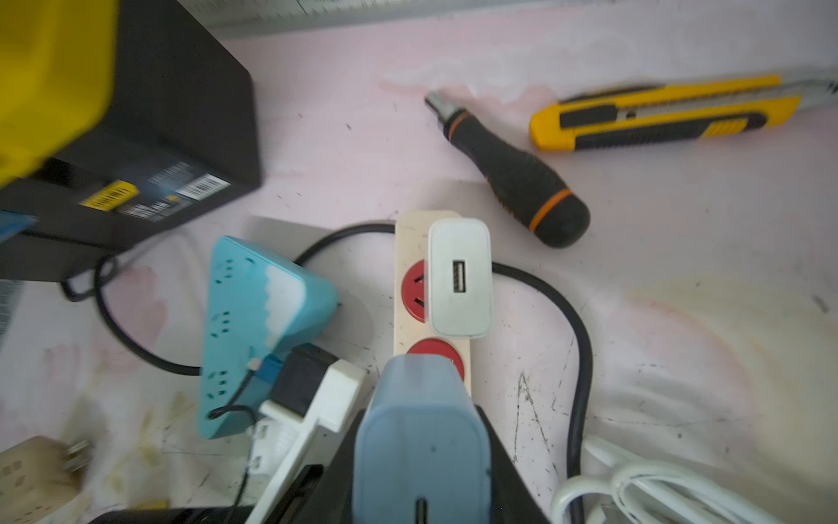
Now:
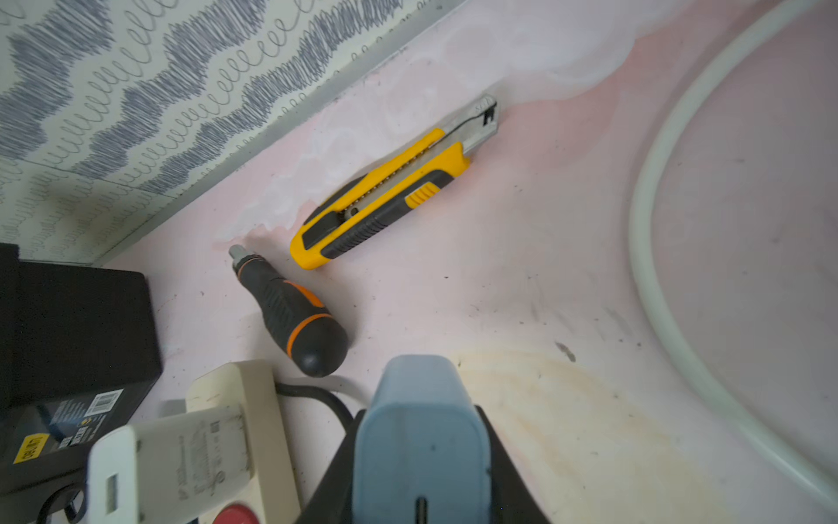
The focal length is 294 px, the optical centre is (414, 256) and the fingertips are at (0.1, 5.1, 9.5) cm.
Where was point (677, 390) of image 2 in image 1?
out of view
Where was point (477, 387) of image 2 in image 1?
[711, 308]
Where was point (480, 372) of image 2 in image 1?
[720, 296]
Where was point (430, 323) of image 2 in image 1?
[672, 242]
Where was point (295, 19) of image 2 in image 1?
out of view
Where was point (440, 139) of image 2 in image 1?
[769, 87]
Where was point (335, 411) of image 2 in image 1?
[550, 297]
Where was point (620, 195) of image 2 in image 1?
out of view
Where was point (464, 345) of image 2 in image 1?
[705, 271]
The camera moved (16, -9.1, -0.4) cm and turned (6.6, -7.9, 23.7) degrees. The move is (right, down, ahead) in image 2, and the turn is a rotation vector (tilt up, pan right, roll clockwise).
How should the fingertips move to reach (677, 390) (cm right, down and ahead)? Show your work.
In image 1: out of view, so can't triangulate
Estimated depth ~ 10.7 cm
Right of the camera ~ 9.6 cm
Down from the camera ~ 4.6 cm
From the fingertips = (right, down, depth) - fingertips = (9.6, 4.6, 10.7) - (0.1, 5.1, 9.5) = (9.5, -0.5, 1.2) cm
Between the fingers? no
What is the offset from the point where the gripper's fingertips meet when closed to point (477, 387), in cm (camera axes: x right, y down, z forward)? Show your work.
In image 1: (711, 308)
Lens distortion: small
With the camera's turn undone = (711, 308) rotated by (-6.6, 7.9, -23.7) degrees = (810, 198)
Shift in x = 810 - 477 = 333 px
Pixels from centre = 810 - 414 = 396 px
Depth = (focal length * move right - pixels from centre * move ahead) / shift = (294 * 16 - 396 * (-0.4)) / 333 = (4704 - (-158.4)) / 333 = 4862.4 / 333 = 14.6 cm
Right of the camera ~ 3.1 cm
Down from the camera ~ 6.1 cm
From the fingertips = (right, down, depth) - fingertips = (3.1, 6.1, 14.6) - (0.1, 5.1, 9.5) = (3.0, 1.0, 5.1) cm
Between the fingers? no
